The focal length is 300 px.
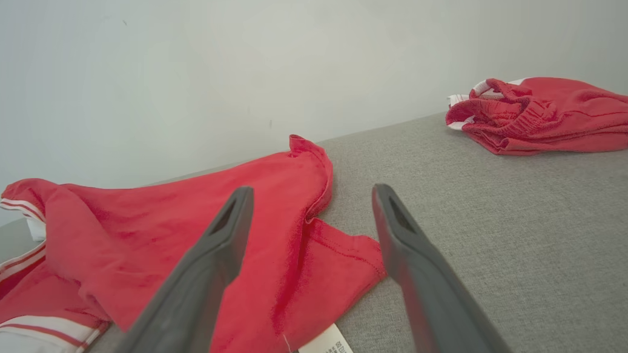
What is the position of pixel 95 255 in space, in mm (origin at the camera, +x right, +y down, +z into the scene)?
(-177, 64, 242)

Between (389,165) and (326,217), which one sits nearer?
(326,217)

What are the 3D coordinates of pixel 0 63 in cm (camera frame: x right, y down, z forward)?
(-59.8, -21.6, 56.4)

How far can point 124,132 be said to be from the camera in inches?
24.42

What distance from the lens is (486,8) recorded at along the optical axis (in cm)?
50.1

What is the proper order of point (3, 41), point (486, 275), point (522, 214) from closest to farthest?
point (486, 275) < point (522, 214) < point (3, 41)

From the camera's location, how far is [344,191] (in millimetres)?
295

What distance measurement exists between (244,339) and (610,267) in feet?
0.737

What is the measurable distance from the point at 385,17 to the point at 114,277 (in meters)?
0.532

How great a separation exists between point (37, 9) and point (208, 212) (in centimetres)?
55.1

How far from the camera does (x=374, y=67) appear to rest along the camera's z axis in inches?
21.78

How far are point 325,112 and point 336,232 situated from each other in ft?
1.314

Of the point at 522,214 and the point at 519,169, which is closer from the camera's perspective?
the point at 522,214

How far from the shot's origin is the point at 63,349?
0.203m

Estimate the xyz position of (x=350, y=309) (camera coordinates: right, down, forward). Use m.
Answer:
(0.024, 0.084, 0.184)

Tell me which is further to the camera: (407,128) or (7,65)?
(7,65)

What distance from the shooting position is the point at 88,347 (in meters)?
0.209

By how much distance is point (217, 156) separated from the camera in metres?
0.640

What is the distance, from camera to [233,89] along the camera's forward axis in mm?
580

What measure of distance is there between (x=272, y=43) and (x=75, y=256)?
17.35 inches

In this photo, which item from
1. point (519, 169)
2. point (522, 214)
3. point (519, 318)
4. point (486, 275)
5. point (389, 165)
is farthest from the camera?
point (389, 165)

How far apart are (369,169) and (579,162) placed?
18.9cm

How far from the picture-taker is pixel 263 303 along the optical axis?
0.185m
